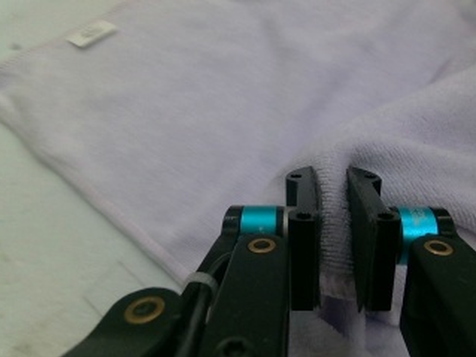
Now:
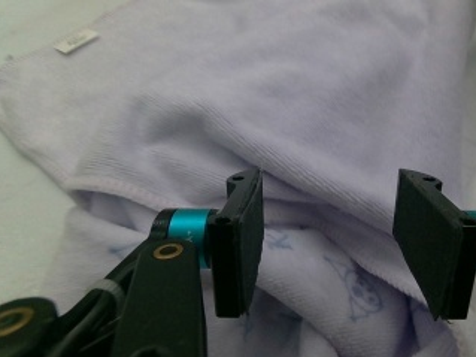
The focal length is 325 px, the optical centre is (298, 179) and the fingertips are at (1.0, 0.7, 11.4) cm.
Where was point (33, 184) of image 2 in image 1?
[54, 195]
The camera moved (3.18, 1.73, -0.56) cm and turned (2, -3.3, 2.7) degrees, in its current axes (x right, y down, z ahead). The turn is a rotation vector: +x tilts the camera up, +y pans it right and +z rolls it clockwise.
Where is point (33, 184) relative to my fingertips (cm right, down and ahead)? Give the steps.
Same point in image 1: (54, 195)
Lens distortion: small
Corrected for the turn = (54, 195) rotated by (-2, 3.3, -2.7) degrees = (83, 216)
Shift in x = 83 - 33 = 50 px
Pixels from centre = 83 - 298 = -215 px
Depth = (focal length * move right - pixels from centre * move ahead) / shift = (325 * 3.18 - (-215) * (-0.56)) / 50 = (1033.5 - 120.4) / 50 = 913.1 / 50 = 18.3 cm
Right of the camera: about -15.1 cm
Down from the camera: about 0.3 cm
Offset = (right, down, depth) - fingertips = (-15.1, 0.3, 18.3) - (1.0, 0.7, 11.4) = (-16.1, -0.4, 6.9) cm
Between the fingers? no
